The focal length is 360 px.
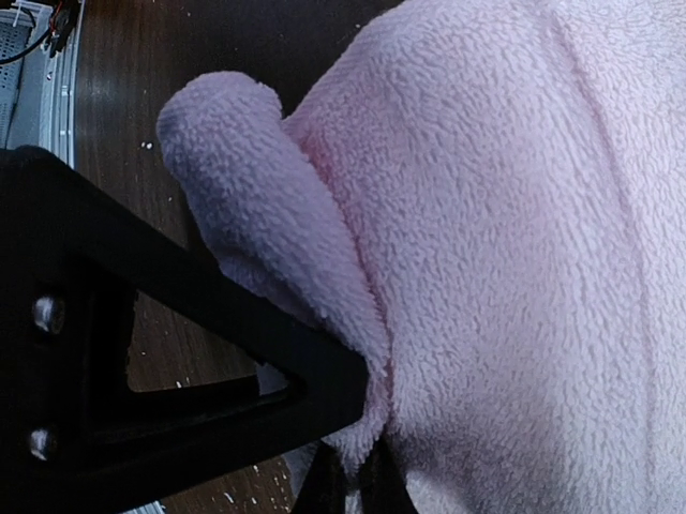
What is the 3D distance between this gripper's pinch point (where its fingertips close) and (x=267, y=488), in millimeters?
66

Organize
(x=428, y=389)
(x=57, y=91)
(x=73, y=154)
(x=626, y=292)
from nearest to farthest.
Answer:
1. (x=626, y=292)
2. (x=428, y=389)
3. (x=73, y=154)
4. (x=57, y=91)

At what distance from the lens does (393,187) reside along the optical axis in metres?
0.079

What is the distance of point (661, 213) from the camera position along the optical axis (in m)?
0.053

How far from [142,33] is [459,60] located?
187 mm

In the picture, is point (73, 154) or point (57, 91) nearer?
point (73, 154)

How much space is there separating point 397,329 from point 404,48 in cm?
6.3

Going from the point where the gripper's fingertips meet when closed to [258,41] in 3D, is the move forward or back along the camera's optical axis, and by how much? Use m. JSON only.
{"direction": "forward", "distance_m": 0.017}

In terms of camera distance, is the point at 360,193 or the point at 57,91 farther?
the point at 57,91

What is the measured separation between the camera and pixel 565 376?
64mm

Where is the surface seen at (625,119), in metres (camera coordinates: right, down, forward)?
(0.055, -0.027, 0.054)

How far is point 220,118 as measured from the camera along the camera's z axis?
0.243 feet

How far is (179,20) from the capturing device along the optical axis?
136mm

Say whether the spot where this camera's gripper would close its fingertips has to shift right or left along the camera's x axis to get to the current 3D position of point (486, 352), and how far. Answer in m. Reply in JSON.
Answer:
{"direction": "right", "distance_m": 0.028}

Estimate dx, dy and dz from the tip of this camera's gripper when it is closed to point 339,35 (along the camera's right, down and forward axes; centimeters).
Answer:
(-0.4, -11.8, 0.1)

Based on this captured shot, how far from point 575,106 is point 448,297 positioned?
1.91 inches

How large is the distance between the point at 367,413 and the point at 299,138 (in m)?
0.070

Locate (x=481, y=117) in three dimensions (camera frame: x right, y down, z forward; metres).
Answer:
(0.027, -0.028, 0.067)

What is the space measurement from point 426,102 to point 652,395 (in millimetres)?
81

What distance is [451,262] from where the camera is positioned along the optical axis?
7.5 cm

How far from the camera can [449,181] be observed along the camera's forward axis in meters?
0.073

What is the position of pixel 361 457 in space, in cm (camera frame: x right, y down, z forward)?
(0.3, 4.9, 7.9)

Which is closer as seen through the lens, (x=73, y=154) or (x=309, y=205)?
(x=309, y=205)

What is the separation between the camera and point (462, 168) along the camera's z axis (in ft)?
0.233

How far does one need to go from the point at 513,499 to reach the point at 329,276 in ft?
0.241

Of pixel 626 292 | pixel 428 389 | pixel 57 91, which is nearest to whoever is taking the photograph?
pixel 626 292

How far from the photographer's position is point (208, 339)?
13.5cm
